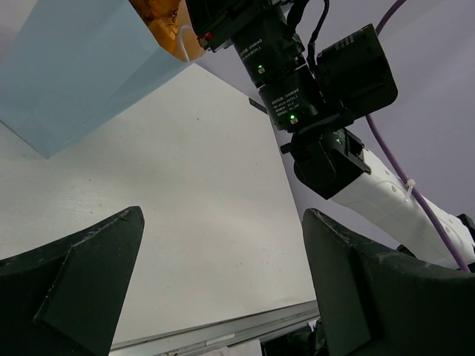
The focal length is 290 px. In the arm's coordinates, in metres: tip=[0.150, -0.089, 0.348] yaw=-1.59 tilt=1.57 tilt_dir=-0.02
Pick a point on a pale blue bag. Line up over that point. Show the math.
Pale blue bag: pixel (84, 58)
Spot straight below the gripper: (11, 321)
Offset right in the picture: about -0.083 m (as if seen from straight overhead; perspective puts the point's pixel right of the landing spot)
Offset up in the picture: about 0.218 m
Picture right, in the arm's axes = (cos(yaw), sin(yaw)) = (cos(-1.59), sin(-1.59)) = (-0.019, -1.000)
Picture up, in the arm's axes = (-sin(yaw), cos(yaw)) = (1.000, -0.019)
Move = offset right * picture right + offset up * picture up = -0.083 * (-0.019, -1.000) + 0.218 * (1.000, -0.019) = (0.220, 0.079) m
Goal = tip + move = (0.150, -0.089) + (0.220, 0.079) = (0.370, -0.010) m
Length of the move = sqrt(0.220^2 + 0.079^2) = 0.234 m
Lined up before the move (within 0.02 m)? 0.234 >= 0.02, so no
